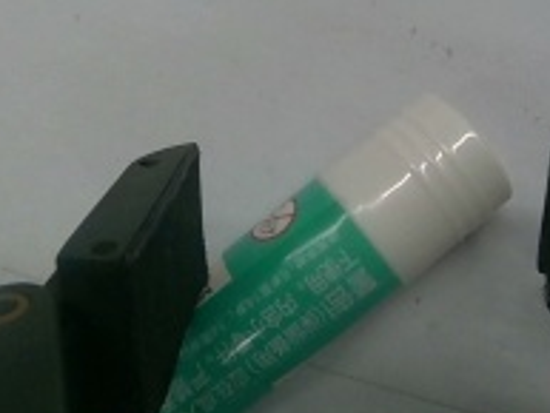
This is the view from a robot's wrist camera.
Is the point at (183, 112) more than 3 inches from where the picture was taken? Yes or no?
Yes.
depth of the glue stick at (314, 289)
Approximately 4.1 inches.
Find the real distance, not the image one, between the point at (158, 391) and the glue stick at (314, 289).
Approximately 1.4 inches.
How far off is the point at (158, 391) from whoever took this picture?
Approximately 3.0 inches.
